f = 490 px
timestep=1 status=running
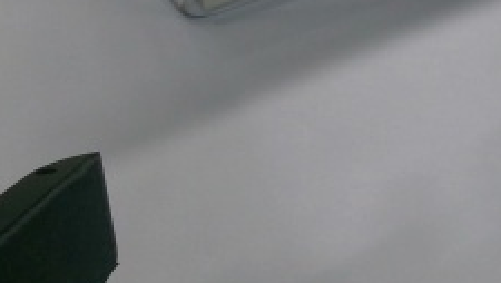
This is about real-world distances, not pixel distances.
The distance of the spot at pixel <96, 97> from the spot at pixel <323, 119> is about 78 millimeters.
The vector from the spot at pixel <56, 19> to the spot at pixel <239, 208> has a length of 109 millimeters.
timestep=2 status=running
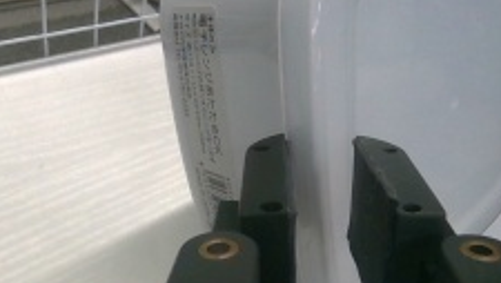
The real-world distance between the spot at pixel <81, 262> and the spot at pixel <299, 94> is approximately 309 millimeters.
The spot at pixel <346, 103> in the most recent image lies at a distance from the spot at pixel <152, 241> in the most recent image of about 312 millimeters.
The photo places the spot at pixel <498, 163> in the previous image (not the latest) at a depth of 157 millimeters.
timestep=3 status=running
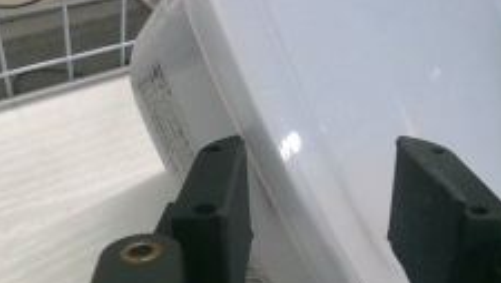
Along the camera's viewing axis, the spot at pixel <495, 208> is 81 millimeters out.
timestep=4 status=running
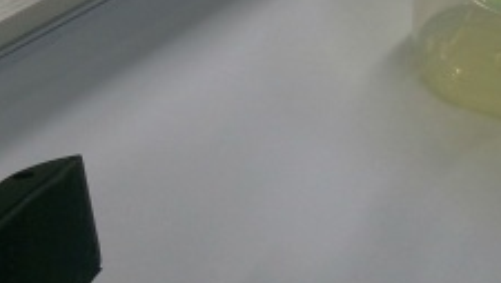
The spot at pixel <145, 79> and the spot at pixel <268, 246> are 88 millimeters apart.
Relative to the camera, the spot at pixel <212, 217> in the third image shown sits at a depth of 84 millimeters.
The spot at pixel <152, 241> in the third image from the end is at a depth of 398 millimeters.
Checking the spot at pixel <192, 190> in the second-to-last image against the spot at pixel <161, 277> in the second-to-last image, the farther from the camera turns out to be the spot at pixel <192, 190> in the second-to-last image.
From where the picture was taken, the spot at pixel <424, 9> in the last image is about 222 millimeters away.
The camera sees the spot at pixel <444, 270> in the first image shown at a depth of 133 millimeters.
